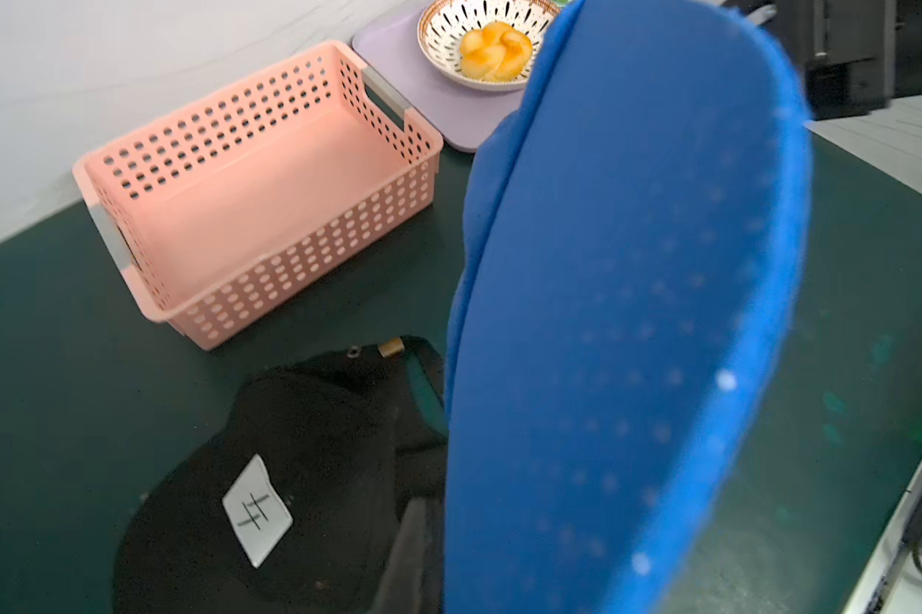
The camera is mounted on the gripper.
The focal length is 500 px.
Input: What would you say the width of the pink slotted plastic basket is in centimetres? Roughly is fine.
Output: 29 centimeters
Input: Straight-line distance, the pink slotted plastic basket near 236,196 to the lilac tray near 467,113 in centimetres? Roughly is fine.
Output: 28 centimeters
